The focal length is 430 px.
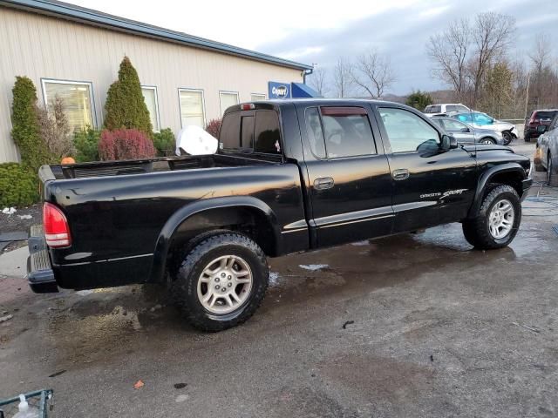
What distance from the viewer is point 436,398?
2.67 meters

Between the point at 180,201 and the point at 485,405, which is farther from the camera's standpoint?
the point at 180,201

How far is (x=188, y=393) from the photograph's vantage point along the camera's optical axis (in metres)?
2.85

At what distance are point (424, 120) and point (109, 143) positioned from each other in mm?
7202

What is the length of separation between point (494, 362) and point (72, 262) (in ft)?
10.1

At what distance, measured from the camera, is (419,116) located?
4.86 m

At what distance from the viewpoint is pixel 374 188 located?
14.2 ft

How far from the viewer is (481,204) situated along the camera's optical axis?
206 inches

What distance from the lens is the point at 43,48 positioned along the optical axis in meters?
9.56

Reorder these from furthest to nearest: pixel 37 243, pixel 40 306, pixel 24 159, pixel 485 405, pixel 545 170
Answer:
pixel 545 170 > pixel 24 159 > pixel 40 306 > pixel 37 243 > pixel 485 405

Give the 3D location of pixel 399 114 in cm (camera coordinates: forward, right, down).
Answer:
(473, 132, -104)

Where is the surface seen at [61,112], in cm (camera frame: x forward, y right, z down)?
(952, -478, -212)

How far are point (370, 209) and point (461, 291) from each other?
1212 millimetres

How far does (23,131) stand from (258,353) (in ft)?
26.6

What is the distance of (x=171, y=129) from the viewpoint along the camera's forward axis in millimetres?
13141

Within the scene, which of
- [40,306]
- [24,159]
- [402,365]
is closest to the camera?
[402,365]

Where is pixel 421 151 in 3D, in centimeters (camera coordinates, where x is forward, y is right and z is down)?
(470, 155, -62)

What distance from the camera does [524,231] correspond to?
6.45 m

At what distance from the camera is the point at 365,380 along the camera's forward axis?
2.90 m

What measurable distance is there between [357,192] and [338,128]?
2.18ft

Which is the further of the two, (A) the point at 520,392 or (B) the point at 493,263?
(B) the point at 493,263

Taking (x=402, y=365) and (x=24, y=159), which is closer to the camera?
(x=402, y=365)

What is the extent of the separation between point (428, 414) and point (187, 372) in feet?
5.36
